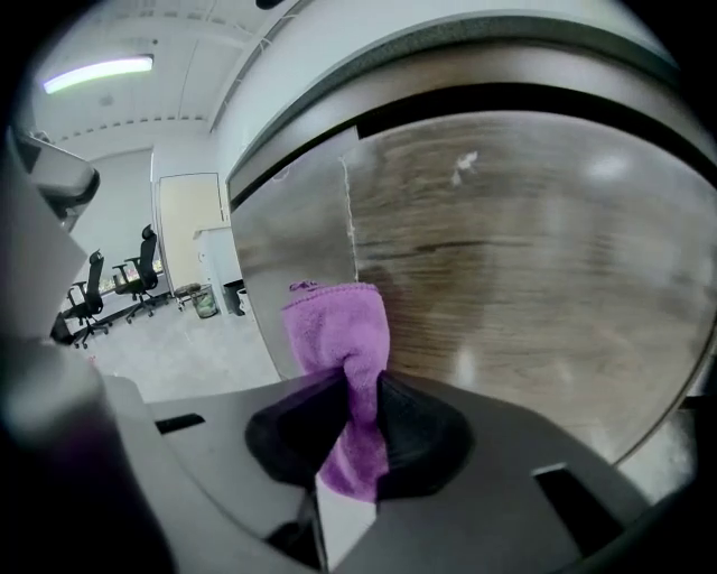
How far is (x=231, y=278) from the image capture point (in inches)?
53.80

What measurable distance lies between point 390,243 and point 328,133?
0.145 m

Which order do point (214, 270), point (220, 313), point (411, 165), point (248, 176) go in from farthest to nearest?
1. point (220, 313)
2. point (214, 270)
3. point (248, 176)
4. point (411, 165)

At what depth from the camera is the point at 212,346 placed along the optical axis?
3.041ft

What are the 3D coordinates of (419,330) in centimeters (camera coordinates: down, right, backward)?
(2.9, 4.0, -10.9)

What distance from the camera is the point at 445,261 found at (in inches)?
3.43

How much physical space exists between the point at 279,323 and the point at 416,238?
32.6 cm

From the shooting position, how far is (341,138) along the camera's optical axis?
0.134m

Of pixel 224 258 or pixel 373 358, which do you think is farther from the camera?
pixel 224 258

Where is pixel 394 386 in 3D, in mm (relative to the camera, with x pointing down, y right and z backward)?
(53, 18, -81)

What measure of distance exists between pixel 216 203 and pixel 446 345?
337.1 centimetres

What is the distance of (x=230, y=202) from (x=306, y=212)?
307 millimetres

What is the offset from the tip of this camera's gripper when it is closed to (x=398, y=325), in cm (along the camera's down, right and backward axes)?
(-2.5, 3.4, -1.1)

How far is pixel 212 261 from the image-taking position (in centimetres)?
119.9

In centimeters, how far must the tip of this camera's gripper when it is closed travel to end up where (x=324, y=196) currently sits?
16.6

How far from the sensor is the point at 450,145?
0.215ft

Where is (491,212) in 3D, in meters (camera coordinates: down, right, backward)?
(-0.037, 0.064, -0.067)

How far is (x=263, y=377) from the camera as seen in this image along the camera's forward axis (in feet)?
2.351

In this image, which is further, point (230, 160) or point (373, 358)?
point (230, 160)

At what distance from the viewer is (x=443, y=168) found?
0.236ft

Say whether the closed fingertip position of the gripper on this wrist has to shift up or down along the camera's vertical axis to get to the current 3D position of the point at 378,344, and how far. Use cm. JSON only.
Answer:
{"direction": "up", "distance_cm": 1.9}

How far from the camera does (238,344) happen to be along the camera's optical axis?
95.4 centimetres

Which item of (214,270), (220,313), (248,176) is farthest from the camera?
(220,313)

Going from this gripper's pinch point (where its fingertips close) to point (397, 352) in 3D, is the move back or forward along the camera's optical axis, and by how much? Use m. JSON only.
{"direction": "forward", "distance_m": 0.020}

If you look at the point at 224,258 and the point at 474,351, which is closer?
the point at 474,351

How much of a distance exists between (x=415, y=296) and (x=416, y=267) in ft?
0.062

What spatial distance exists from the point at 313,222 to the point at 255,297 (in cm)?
28.4
